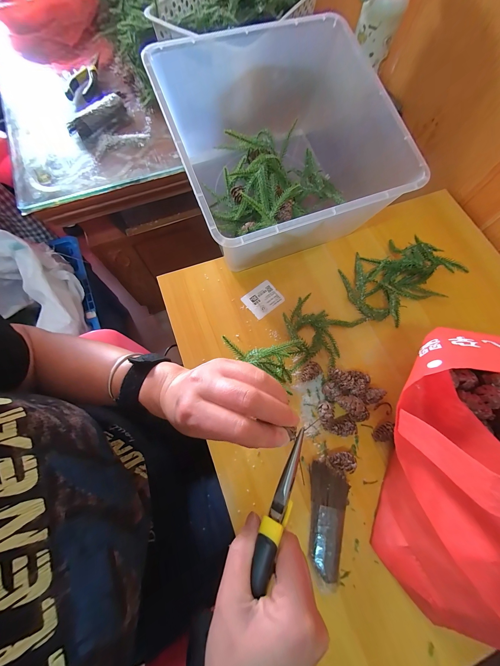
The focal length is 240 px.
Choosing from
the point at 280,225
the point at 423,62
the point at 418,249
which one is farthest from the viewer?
the point at 423,62

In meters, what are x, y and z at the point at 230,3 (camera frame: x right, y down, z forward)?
(-0.034, -0.569, 0.417)

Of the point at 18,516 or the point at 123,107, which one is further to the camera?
the point at 123,107

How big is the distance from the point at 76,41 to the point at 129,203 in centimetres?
50.5

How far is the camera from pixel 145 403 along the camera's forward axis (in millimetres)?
223

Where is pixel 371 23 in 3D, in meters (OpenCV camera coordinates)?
(0.219, -0.559, 0.437)

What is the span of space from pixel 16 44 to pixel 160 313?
72.9 cm

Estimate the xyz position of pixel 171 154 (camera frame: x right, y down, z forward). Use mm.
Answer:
(-150, -338, 459)

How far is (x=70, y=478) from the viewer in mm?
170

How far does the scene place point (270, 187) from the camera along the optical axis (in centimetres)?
36.5

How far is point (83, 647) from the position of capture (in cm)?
13.8

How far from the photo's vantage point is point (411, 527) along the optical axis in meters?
0.265

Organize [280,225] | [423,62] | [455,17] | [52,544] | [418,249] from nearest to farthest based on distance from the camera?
[52,544] < [280,225] < [418,249] < [455,17] < [423,62]

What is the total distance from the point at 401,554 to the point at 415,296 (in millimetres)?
353

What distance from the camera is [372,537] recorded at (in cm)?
29.5

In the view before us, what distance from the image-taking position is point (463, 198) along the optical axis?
481 mm

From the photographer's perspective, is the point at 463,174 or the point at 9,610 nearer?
the point at 9,610

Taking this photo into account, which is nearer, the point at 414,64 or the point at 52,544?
the point at 52,544

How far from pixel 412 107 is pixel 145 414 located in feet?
2.678

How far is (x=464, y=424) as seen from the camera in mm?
214

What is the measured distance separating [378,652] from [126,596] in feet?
1.059

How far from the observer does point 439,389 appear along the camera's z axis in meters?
0.243

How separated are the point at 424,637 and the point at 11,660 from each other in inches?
15.70
